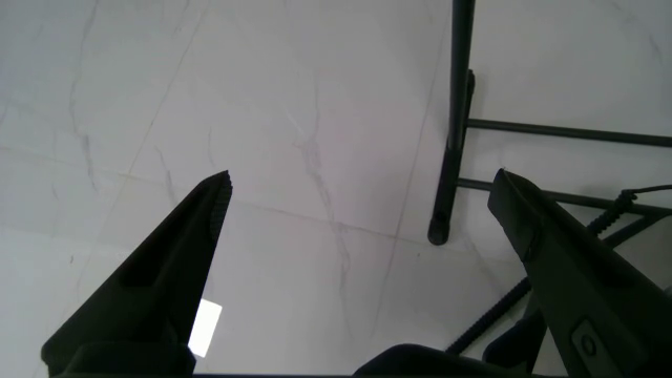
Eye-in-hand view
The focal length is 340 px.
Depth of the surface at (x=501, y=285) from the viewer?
64.7 cm

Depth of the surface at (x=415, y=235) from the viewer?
71.7 cm

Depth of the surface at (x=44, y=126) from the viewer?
113.9 cm

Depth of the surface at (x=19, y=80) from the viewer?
125.8 cm

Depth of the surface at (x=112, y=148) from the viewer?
102.7 cm

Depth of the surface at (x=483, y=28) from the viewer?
83.1 cm

